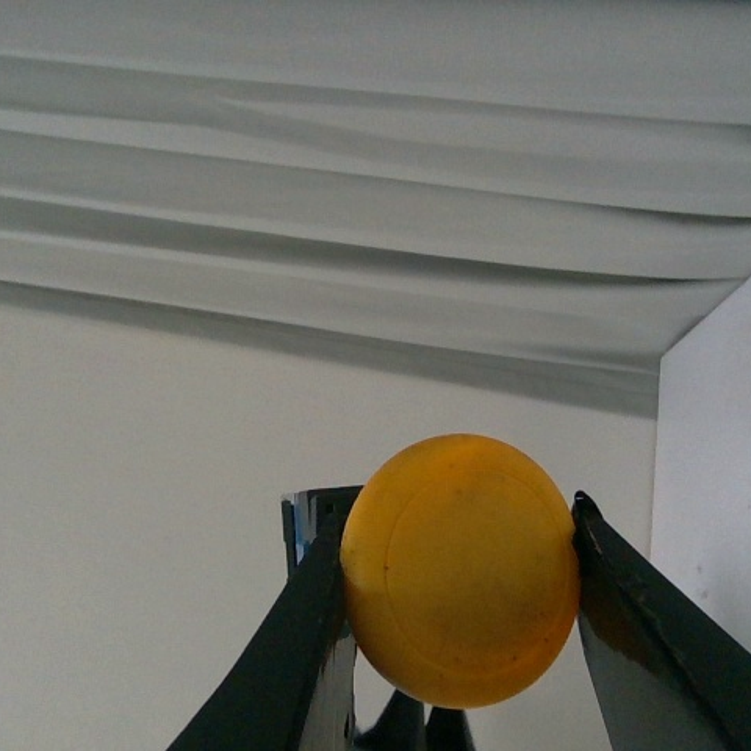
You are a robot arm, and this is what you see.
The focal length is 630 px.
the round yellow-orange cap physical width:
3 centimetres
